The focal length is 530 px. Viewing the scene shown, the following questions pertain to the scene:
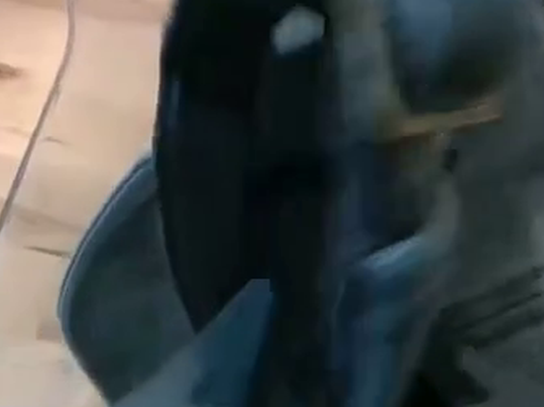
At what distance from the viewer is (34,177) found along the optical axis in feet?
0.88

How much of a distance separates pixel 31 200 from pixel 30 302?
0.172ft

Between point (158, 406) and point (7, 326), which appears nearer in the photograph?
point (158, 406)

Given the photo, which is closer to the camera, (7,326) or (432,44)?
(432,44)

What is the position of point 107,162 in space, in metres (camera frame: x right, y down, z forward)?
(-0.082, -0.020, 0.265)

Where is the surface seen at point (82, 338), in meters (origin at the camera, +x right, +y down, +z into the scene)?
(-0.091, 0.064, 0.249)

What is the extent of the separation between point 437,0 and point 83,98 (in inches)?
8.78

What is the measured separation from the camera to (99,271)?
0.789 ft

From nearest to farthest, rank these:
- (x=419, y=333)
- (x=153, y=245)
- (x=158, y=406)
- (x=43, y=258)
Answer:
(x=158, y=406) < (x=419, y=333) < (x=153, y=245) < (x=43, y=258)

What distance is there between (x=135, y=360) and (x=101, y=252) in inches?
2.13

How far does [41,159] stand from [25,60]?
0.05m

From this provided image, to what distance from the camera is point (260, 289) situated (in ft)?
0.33

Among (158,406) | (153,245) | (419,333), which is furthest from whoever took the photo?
(153,245)

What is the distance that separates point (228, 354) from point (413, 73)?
0.160ft

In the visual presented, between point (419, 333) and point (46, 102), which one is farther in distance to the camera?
point (46, 102)

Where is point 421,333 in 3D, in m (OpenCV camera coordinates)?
(0.022, 0.019, 0.079)

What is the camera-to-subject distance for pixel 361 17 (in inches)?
3.04

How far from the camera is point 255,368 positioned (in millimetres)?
71

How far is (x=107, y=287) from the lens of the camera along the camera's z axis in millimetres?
242

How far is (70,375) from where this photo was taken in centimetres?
26.4

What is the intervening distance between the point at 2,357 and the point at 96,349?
0.06 m

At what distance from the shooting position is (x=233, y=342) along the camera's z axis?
7.5 cm

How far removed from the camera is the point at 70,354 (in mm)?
264
